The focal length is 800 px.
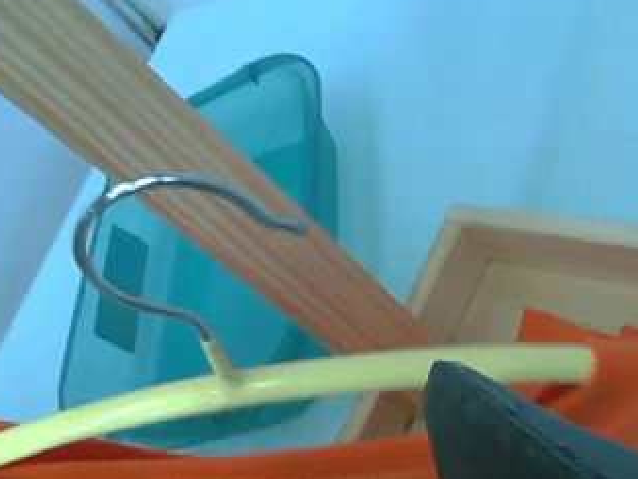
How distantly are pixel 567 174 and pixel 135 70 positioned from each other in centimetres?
36.9

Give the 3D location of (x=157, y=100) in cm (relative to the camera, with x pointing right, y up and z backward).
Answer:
(-6.9, 5.9, -33.7)

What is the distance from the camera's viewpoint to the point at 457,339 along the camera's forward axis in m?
0.558

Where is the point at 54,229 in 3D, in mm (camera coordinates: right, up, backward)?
(-334, 13, -973)

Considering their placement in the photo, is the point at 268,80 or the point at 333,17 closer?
the point at 268,80

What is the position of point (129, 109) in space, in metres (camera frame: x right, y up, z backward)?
(-0.079, 0.055, -0.328)

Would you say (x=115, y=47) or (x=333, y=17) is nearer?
(x=115, y=47)

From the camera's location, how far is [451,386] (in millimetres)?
137

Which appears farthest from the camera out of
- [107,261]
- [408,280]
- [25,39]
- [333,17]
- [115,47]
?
[333,17]

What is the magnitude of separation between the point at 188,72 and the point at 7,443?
78.8cm

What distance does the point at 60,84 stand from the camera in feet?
0.998

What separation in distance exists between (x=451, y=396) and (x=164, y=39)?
1005 millimetres

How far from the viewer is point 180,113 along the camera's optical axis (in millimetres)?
347

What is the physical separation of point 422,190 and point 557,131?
10.9 centimetres

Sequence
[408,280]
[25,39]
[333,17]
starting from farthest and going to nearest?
[333,17] > [408,280] > [25,39]

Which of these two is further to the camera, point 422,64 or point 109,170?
point 422,64

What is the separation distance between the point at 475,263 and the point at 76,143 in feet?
1.074

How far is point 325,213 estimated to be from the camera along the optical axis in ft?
2.094

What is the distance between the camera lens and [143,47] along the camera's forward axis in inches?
43.02

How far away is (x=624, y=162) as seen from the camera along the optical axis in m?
0.576

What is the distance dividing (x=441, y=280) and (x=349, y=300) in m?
0.116

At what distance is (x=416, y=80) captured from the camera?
740 millimetres

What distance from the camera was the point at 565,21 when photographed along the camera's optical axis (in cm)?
68.0
